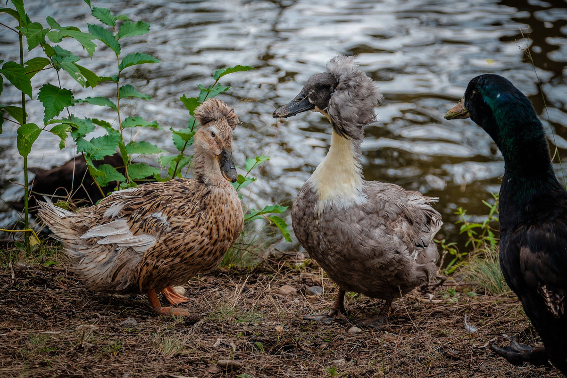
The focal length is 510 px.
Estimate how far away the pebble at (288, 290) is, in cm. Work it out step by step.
Edges: (278, 290), (296, 290)
Actual size ~ 16.1 cm
Size in the image = 296 - 278 = 18 px
Distance = focal length * actual size / size in the image = 510 * 16.1 / 18 = 456.2 cm
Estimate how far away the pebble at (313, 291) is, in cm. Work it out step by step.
Edges: (305, 291), (323, 290)
Actual size ~ 16.7 cm
Size in the image = sqrt((323 - 305)**2 + (291 - 290)**2) = 18 px
Distance = focal length * actual size / size in the image = 510 * 16.7 / 18 = 473.2 cm
